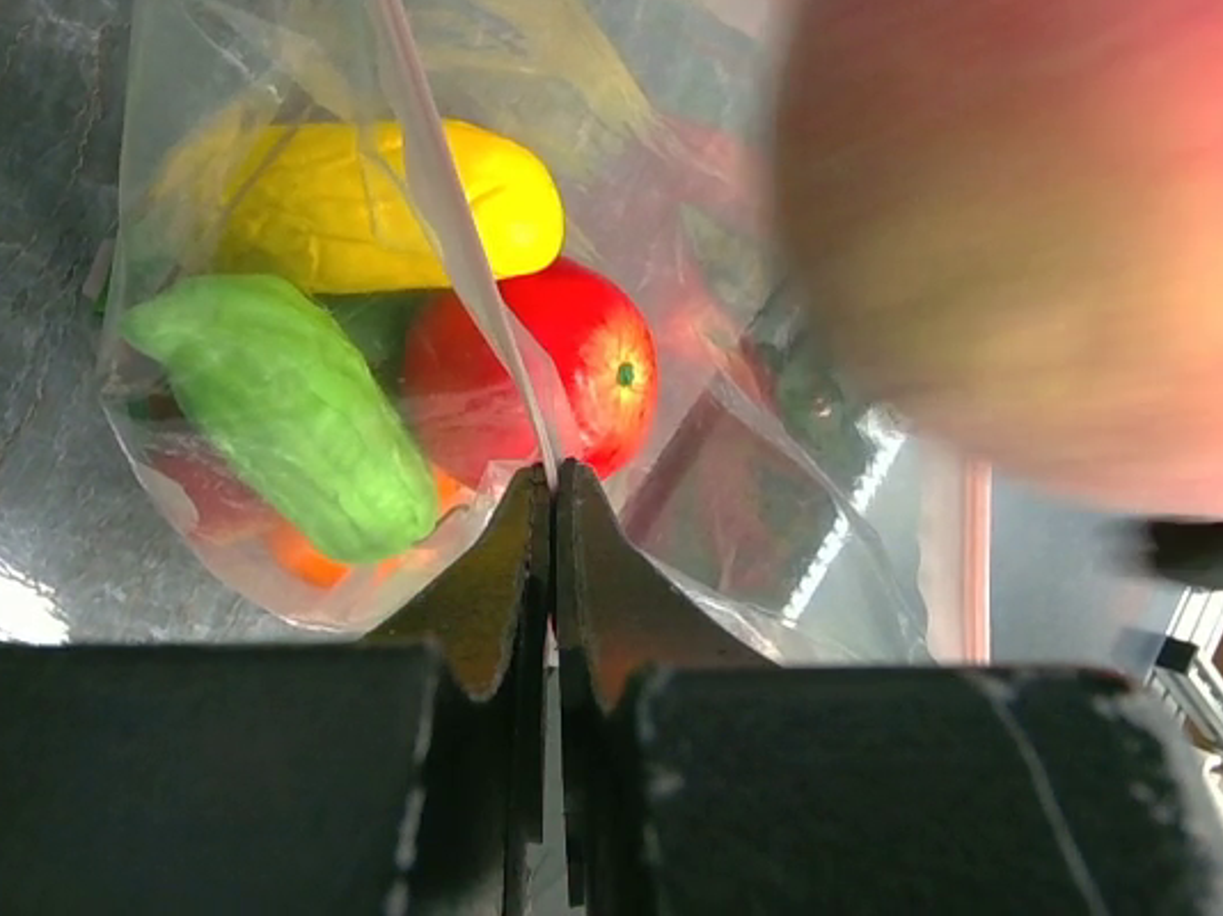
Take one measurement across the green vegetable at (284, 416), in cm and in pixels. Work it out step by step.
Actual span ≈ 4.3 cm
Edges: (230, 461), (361, 354)
Span in the image = √((361 − 230)² + (461 − 354)²) = 169 px
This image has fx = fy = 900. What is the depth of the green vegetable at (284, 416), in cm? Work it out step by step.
Depth = focal length × actual span ÷ span in the image = 900 × 4.3 ÷ 169 = 22.9 cm
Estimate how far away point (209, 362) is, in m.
0.217
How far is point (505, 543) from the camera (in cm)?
10.8
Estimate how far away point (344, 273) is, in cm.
24.4
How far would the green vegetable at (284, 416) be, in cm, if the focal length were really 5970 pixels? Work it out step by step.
Depth = focal length × actual span ÷ span in the image = 5970 × 4.3 ÷ 169 = 151.9 cm
